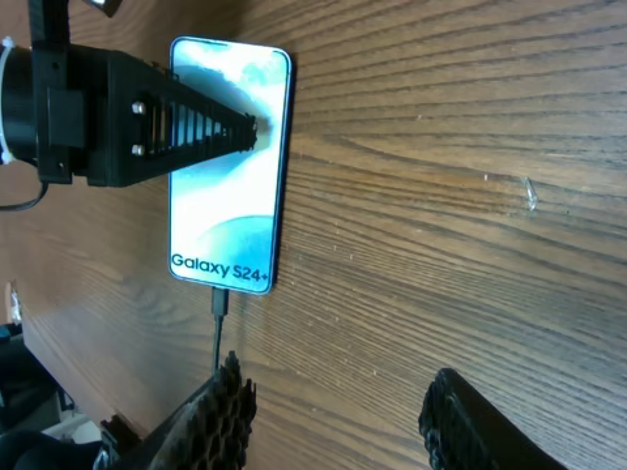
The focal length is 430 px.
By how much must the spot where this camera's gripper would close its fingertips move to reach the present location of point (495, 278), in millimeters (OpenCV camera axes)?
(76, -14, 94)

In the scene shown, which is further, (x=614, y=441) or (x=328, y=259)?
(x=328, y=259)

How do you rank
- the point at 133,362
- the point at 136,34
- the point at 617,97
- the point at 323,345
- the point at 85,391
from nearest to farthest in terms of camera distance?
the point at 617,97
the point at 323,345
the point at 136,34
the point at 133,362
the point at 85,391

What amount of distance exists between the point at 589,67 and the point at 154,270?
1.265 ft

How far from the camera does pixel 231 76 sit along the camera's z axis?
10.28 inches

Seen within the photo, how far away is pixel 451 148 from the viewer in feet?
0.635

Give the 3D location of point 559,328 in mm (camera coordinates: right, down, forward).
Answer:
(105, 40, 172)

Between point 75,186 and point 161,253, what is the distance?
0.672 ft

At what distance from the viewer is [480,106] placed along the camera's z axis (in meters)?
0.181

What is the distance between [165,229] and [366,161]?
0.766 ft

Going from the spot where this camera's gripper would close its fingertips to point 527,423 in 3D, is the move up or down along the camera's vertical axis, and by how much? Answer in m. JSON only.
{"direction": "down", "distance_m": 0.053}

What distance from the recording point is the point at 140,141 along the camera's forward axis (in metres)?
0.225

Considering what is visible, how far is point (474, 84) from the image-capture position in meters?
0.181

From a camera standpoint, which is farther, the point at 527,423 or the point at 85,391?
the point at 85,391

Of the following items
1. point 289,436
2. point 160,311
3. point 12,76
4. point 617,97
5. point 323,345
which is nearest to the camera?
point 617,97

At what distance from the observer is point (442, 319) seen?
0.693 ft

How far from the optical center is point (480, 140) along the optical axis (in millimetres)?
183

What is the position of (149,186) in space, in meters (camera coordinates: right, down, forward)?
(-0.149, -0.045, 0.401)

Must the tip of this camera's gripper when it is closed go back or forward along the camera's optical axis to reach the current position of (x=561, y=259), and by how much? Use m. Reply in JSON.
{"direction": "forward", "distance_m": 0.073}

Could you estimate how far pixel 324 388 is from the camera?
0.922 ft

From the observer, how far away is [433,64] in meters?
0.193

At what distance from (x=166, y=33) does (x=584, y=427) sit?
0.376 m

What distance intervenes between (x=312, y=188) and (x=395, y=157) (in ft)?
0.202

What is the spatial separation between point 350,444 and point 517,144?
0.688 ft

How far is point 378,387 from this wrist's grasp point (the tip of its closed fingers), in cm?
16.6

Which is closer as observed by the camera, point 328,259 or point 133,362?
point 328,259

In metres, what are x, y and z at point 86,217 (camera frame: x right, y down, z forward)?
(-0.264, -0.021, 0.519)
